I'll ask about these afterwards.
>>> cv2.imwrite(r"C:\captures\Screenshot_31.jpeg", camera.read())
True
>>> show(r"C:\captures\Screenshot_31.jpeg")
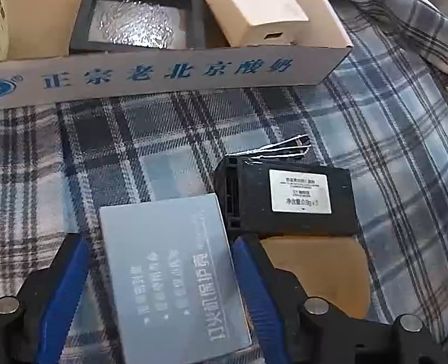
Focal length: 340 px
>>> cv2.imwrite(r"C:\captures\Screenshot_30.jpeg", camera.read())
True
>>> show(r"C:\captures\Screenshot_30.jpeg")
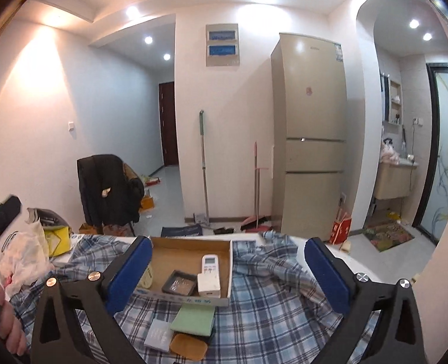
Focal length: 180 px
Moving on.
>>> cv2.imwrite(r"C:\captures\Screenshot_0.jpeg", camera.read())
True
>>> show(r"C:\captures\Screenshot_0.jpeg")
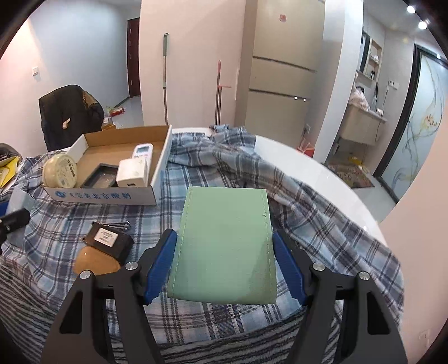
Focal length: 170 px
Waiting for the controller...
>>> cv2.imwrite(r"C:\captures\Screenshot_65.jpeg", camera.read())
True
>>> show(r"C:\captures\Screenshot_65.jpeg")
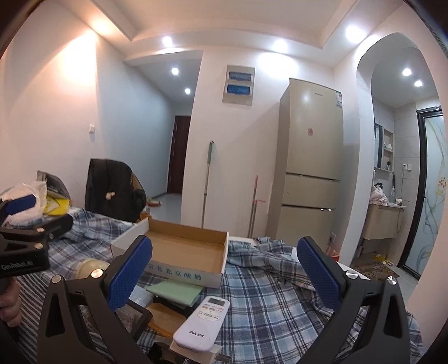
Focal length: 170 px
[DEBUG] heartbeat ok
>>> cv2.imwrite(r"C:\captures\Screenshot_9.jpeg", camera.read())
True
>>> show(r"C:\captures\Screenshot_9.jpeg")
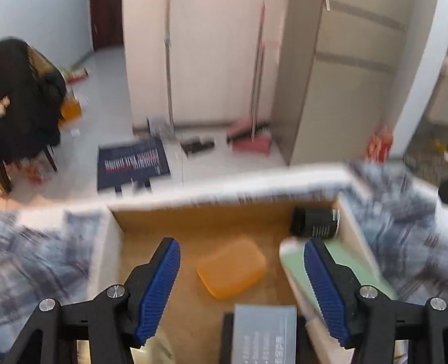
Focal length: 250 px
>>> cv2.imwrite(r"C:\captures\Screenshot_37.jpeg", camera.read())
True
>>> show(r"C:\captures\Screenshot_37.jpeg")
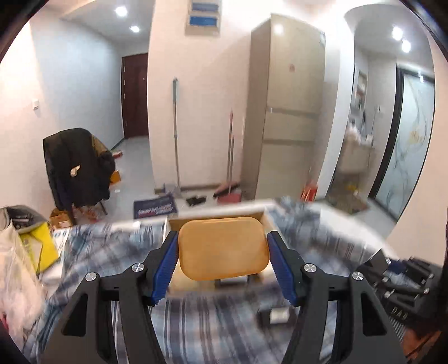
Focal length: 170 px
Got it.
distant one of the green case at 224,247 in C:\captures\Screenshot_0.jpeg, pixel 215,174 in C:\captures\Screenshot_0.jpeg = pixel 215,174 in C:\captures\Screenshot_0.jpeg
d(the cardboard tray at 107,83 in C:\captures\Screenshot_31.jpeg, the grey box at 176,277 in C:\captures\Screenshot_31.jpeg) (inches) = 3.5
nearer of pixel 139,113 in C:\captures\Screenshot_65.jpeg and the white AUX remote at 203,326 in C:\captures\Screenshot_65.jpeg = white AUX remote at 203,326 in C:\captures\Screenshot_65.jpeg
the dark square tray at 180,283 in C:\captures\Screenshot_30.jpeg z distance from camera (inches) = 14.4
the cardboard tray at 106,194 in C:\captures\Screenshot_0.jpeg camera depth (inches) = 8.1
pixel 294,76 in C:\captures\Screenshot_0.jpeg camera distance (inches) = 38.0
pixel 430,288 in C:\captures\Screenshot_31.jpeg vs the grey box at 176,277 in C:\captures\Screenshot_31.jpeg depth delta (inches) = 2.4
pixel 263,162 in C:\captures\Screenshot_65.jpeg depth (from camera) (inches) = 67.6
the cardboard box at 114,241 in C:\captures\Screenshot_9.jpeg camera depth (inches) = 8.6
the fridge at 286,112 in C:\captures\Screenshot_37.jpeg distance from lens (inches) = 44.8
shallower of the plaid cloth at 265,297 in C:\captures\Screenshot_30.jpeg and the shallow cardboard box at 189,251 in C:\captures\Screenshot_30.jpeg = plaid cloth
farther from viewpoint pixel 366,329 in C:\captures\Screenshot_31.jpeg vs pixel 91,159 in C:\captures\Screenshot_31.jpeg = pixel 91,159 in C:\captures\Screenshot_31.jpeg
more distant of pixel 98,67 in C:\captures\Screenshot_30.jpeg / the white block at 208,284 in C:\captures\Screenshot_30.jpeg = pixel 98,67 in C:\captures\Screenshot_30.jpeg
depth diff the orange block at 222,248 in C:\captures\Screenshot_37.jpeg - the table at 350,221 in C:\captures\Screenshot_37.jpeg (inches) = -13.6
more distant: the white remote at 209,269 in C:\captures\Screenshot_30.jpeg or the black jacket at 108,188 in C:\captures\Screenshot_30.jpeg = black jacket
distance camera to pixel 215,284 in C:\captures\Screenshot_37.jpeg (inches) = 10.9
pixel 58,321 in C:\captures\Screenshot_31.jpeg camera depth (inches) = 2.9
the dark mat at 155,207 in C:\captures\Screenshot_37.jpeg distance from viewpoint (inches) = 62.1
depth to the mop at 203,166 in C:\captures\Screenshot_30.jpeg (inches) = 68.4
